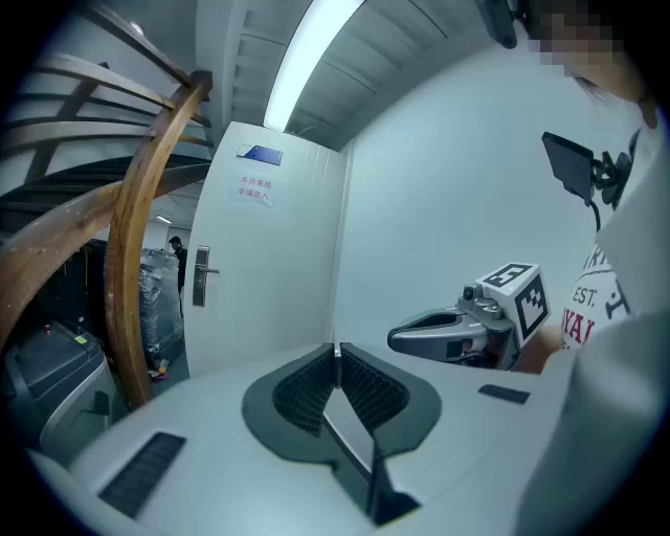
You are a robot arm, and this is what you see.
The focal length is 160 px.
Prompt: Compute the norm of the vector from the paper notice at [252, 192] to the small blue sign at [260, 154]. Measure in centimetres.
Response: 28.3 centimetres

Prompt: Which lies at the greater depth: the lever handle at [206, 269] or the point at [296, 172]?
Response: the point at [296, 172]

Prompt: depth of the paper notice at [252, 192]
Measure in centimetres.
Response: 85.3 centimetres

Prompt: How much distance separates the camera from the small blue sign at [260, 154], in centimetres?
Response: 85.1 centimetres

Prompt: Report the depth value at the point at [445, 201]. Measure in centimetres.
Response: 51.6 centimetres

Prompt: Which is more close to camera, the point at [380, 232] or the white door at [272, 262]?
Response: the point at [380, 232]

Prompt: Say whether the point at [376, 194] sits closer to the lens than the point at [348, 236] does.
Response: yes

